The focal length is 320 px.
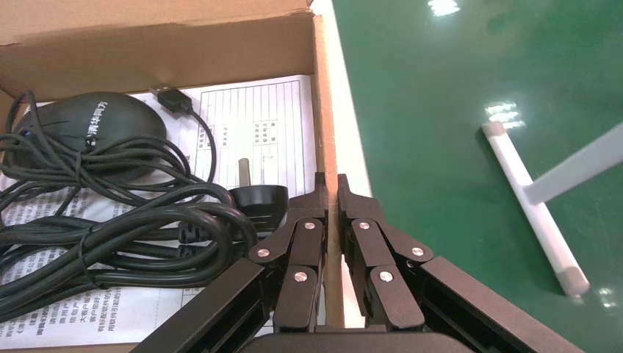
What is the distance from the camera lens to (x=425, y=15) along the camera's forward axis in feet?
3.768

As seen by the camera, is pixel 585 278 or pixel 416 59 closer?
pixel 585 278

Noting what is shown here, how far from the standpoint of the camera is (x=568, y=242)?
33.44 inches

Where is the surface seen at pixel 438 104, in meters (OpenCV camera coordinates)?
(0.395, -0.239, 1.013)

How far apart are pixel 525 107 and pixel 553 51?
263mm

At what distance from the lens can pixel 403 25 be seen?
44.67 inches

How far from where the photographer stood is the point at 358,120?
100.1cm

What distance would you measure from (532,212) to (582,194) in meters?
0.188

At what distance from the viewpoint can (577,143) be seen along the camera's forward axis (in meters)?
0.951

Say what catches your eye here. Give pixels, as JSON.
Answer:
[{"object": "black mouse", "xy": [88, 126]}, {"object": "white printed sheet", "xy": [257, 126]}]

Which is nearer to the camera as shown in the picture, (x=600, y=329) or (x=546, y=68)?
(x=600, y=329)

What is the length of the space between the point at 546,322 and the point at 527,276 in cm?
11.2

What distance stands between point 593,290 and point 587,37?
85.4cm

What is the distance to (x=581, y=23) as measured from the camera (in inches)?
43.78

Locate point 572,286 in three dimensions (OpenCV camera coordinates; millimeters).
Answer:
(635, 260, 777)

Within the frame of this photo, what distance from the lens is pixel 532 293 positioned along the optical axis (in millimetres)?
806

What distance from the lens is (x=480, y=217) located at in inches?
34.66
